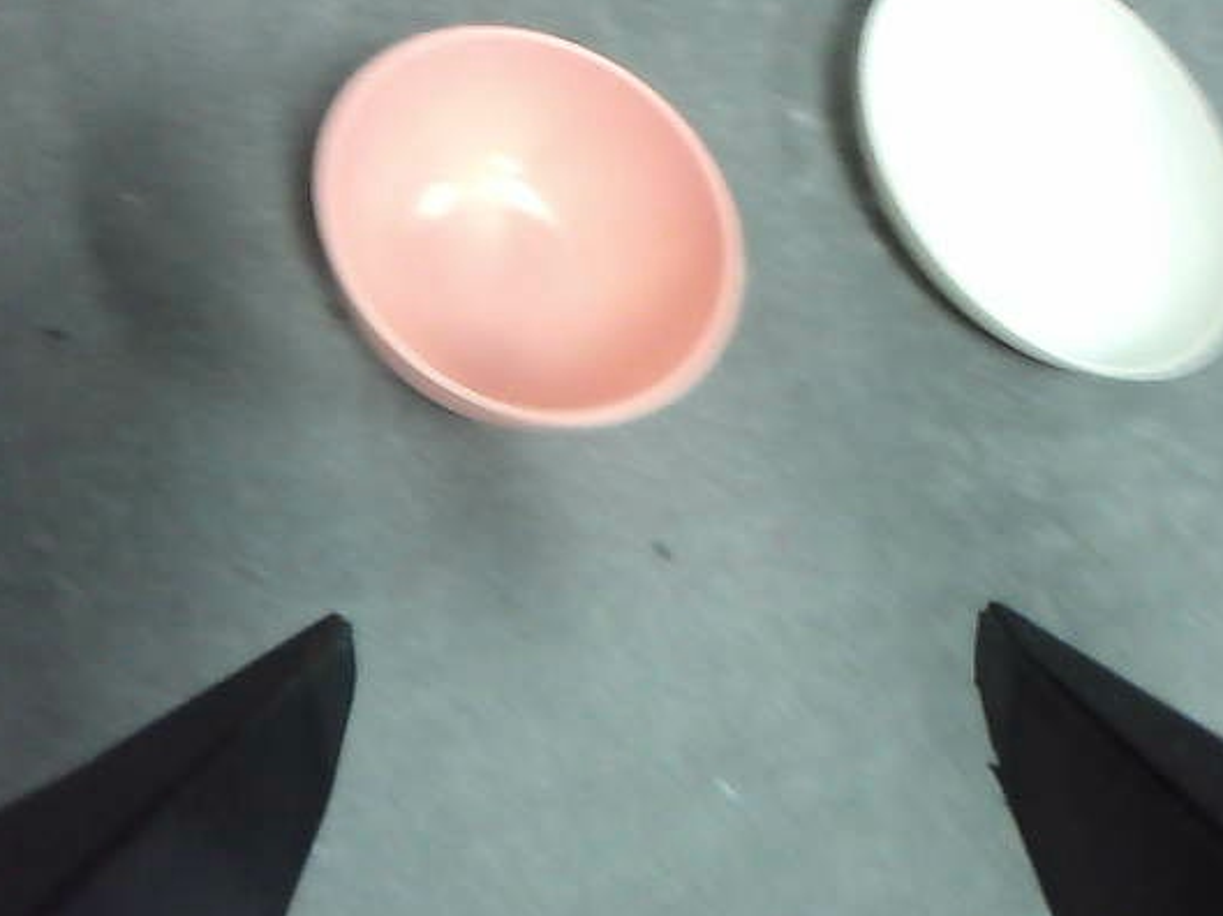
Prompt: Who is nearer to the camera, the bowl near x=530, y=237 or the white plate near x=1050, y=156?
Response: bowl

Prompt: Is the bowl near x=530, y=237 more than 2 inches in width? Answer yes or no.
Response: Yes.

